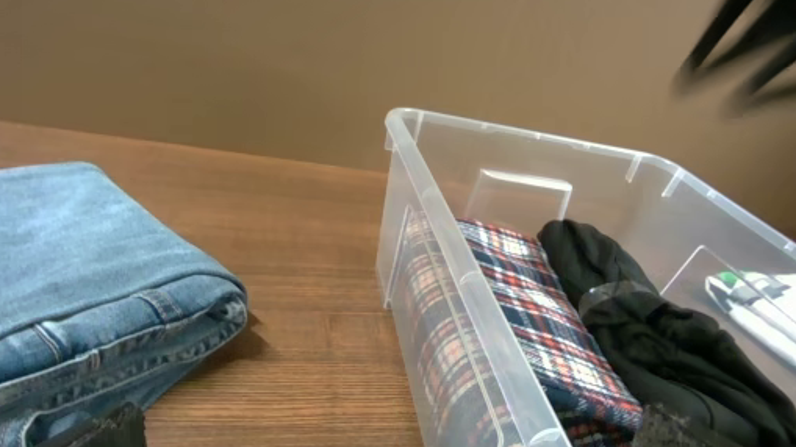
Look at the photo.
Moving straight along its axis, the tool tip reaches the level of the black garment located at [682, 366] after 17.6 cm.
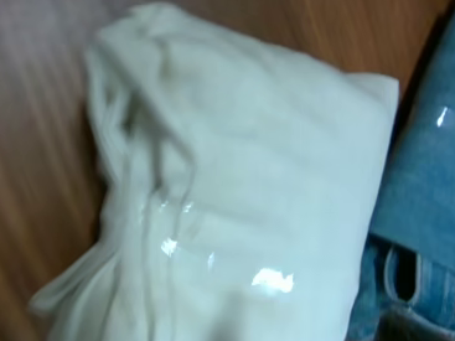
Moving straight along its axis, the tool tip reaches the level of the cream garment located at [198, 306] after 6.0 cm.
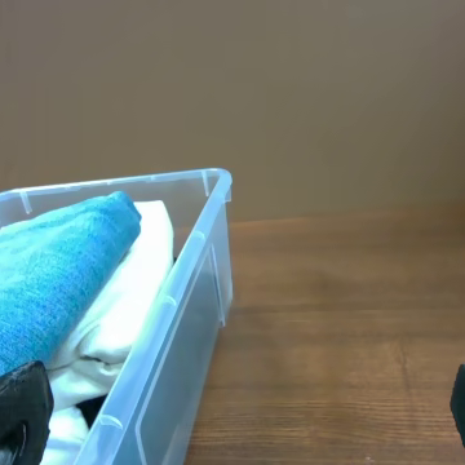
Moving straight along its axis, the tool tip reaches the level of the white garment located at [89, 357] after 11.8 cm.
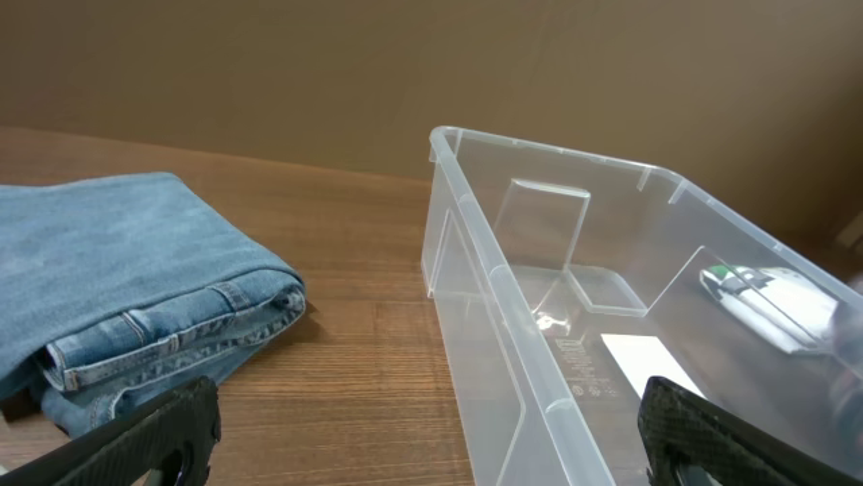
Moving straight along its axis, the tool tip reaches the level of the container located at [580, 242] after 37.8 cm.
